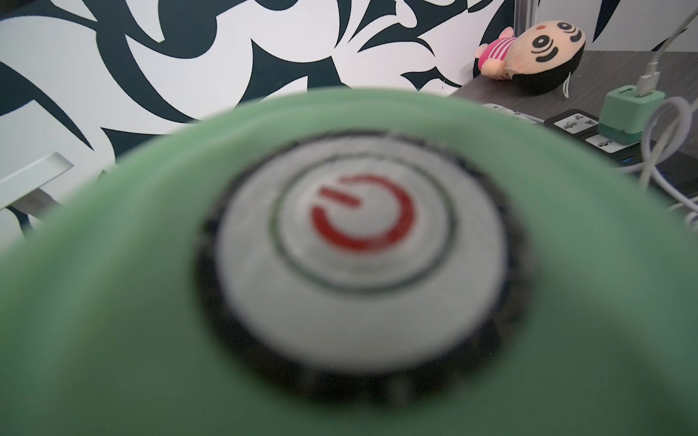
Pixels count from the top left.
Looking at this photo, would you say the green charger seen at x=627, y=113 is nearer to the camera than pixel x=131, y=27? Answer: yes
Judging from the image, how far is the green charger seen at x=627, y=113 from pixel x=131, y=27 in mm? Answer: 606 mm
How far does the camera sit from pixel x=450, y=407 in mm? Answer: 61 mm
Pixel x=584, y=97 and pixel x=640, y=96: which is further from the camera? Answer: pixel x=584, y=97
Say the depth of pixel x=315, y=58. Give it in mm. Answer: 449 mm
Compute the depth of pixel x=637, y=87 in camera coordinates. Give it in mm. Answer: 254 mm
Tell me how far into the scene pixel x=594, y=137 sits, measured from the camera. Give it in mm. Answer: 293 mm
